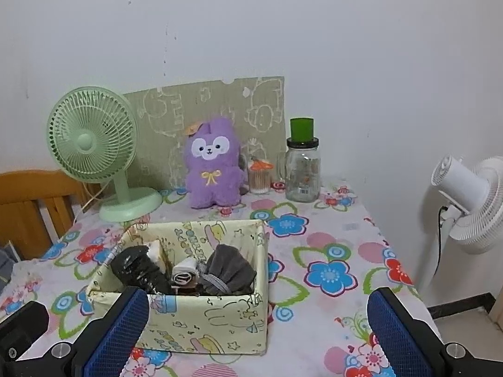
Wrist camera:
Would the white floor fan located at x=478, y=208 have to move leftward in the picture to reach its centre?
Yes.

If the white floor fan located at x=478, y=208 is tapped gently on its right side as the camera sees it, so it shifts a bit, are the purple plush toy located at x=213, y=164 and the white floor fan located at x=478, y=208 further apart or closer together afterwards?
Closer together.

